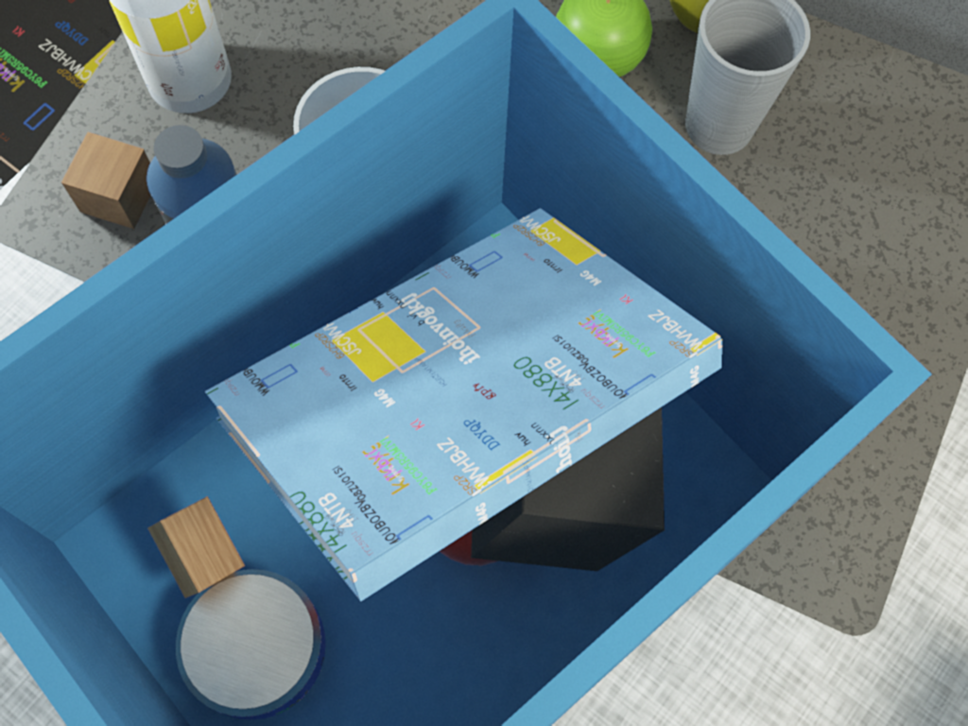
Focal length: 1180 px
The can seen at (x=250, y=645) sits 0.69 m from the camera.
The camera sees point (x=305, y=598) at a depth of 0.70 m.
A straight line from point (x=919, y=682) to the can seen at (x=250, y=645) would be 0.41 m long.
